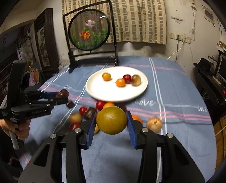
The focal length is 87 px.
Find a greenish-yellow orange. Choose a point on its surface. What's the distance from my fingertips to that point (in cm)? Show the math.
Where the fingertips would meet: at (112, 115), depth ≈ 12.9 cm
Greenish-yellow orange: at (111, 120), depth ≈ 9.5 cm
Forward = object depth - fingertip depth = 9.5 - 12.9 = -3.4 cm
Right of the fingertips ≈ -0.1 cm
Down from the fingertips ≈ -0.4 cm
Total distance = sqrt(forward^2 + right^2 + down^2) = sqrt((-3.4)^2 + (-0.1)^2 + (-0.4)^2) = 3.4 cm
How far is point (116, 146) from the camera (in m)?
0.176
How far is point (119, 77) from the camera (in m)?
0.412
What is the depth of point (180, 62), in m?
0.851
